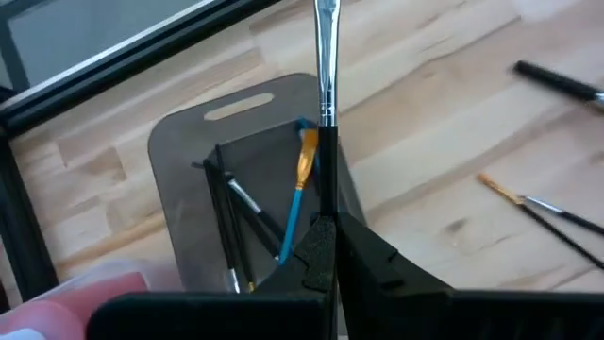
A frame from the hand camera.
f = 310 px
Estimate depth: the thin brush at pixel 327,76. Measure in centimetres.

Close to 9.8 centimetres.

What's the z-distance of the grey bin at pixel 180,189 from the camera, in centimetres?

Close to 29.9 centimetres.

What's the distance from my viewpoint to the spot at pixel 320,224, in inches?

About 3.8 inches.

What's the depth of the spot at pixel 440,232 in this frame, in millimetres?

About 275 millimetres from the camera.

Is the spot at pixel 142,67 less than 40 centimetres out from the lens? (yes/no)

Yes

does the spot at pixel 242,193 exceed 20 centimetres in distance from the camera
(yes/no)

Yes

